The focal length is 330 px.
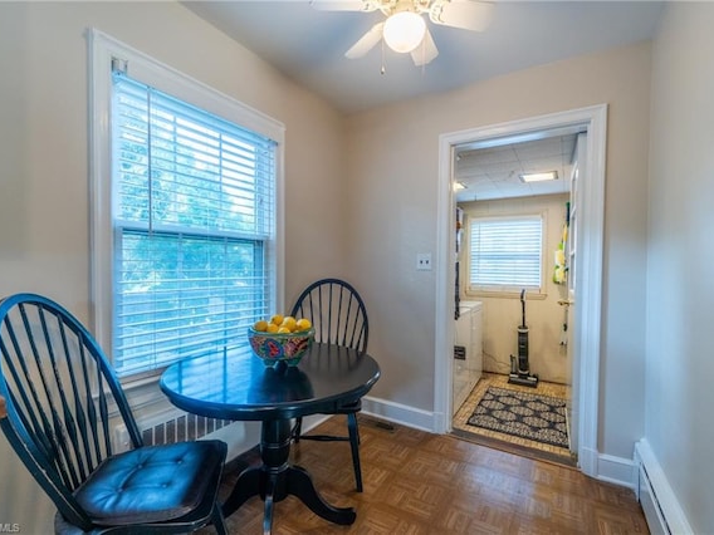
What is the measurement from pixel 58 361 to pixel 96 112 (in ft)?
3.08

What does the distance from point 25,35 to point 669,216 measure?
8.29ft

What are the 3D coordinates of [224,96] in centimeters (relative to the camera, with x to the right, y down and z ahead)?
(-69, -90, 178)

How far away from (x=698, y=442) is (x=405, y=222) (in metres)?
1.82

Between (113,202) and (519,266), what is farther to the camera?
(519,266)

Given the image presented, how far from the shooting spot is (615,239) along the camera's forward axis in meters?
1.75

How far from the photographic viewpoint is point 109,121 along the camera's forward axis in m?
1.35

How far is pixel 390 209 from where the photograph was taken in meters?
2.50

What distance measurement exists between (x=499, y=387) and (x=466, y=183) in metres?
2.24

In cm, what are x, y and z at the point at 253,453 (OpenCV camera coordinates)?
(-61, 111, 199)

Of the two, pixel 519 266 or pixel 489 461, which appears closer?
pixel 489 461

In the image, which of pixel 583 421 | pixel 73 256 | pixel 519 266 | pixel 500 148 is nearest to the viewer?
pixel 73 256

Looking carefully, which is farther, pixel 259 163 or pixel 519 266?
pixel 519 266

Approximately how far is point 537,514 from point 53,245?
233 cm

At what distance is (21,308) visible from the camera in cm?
105

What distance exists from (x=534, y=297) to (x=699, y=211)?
3.18 meters

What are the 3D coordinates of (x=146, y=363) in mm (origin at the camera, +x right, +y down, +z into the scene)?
(-926, 425, 1505)

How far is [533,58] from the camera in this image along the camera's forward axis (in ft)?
6.18

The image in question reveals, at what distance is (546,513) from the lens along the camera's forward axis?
5.09 feet

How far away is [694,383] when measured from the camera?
1091mm

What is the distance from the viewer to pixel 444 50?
72.5 inches

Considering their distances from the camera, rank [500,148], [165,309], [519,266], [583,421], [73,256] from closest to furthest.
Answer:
[73,256]
[165,309]
[583,421]
[500,148]
[519,266]

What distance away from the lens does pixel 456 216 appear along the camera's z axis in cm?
275
